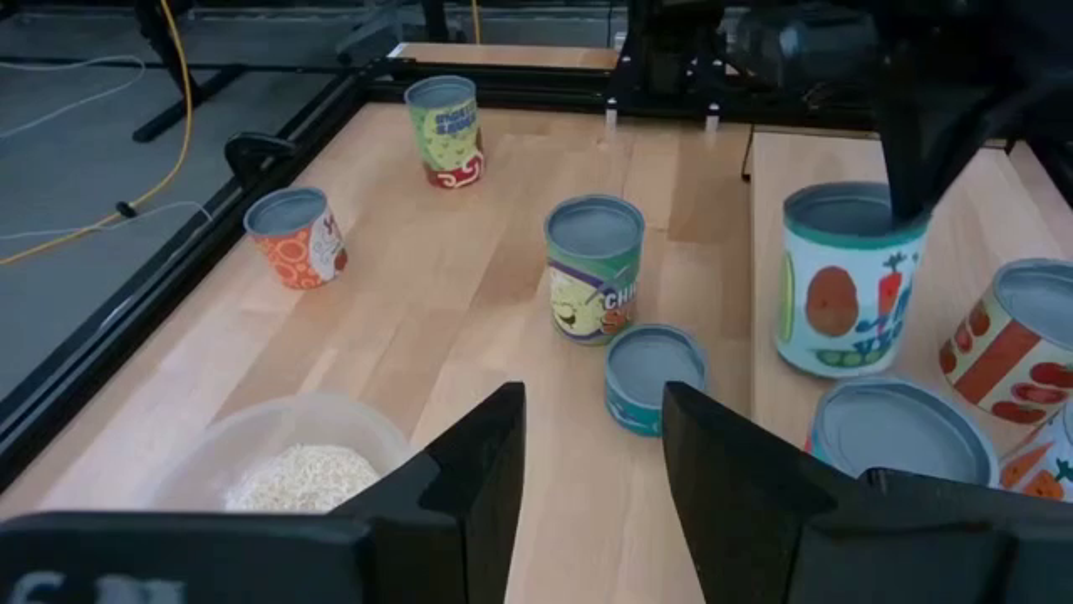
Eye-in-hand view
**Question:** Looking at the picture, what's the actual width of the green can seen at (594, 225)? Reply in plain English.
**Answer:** Approximately 5.7 centimeters.

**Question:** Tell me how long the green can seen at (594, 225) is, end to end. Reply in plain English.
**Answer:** close to 10.3 centimeters

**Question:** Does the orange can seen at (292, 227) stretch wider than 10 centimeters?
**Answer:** No.

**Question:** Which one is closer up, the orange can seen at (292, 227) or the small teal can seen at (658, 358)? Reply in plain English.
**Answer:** It looks like the small teal can is nearer.

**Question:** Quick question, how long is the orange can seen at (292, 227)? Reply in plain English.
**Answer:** Roughly 8.2 centimeters at its longest.

